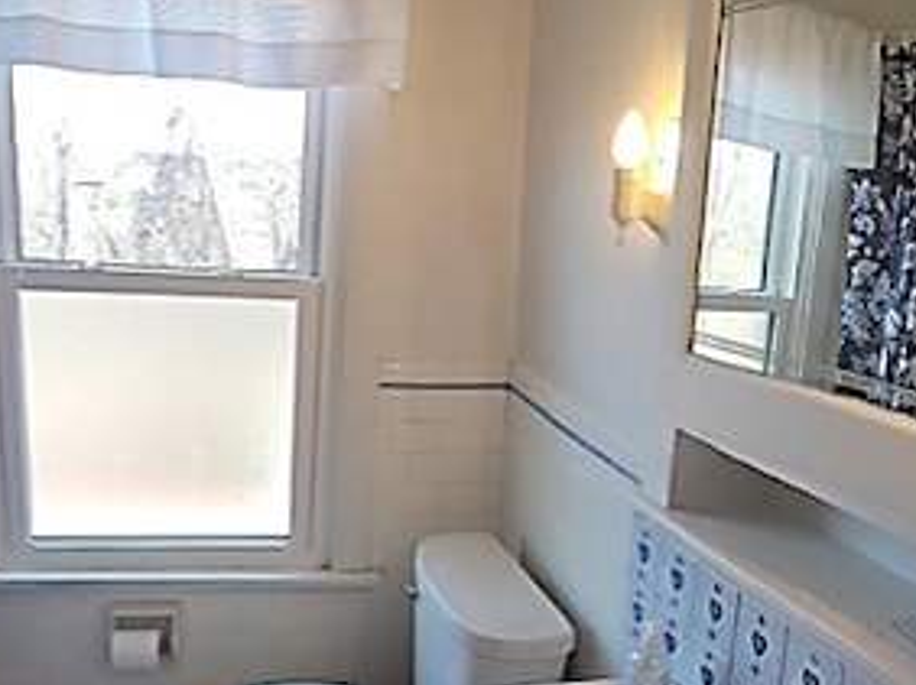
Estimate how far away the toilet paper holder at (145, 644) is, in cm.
242.8
